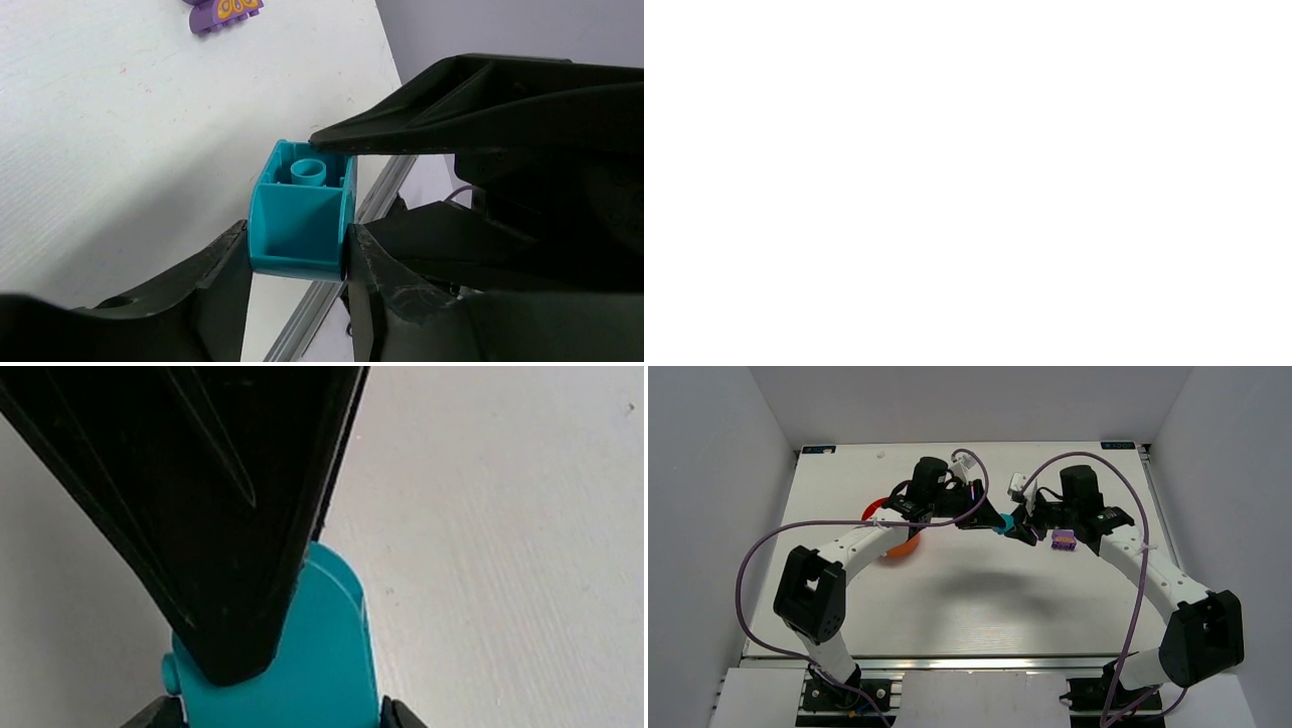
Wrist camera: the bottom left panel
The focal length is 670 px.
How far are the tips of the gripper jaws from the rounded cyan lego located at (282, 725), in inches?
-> 0.5 inches.
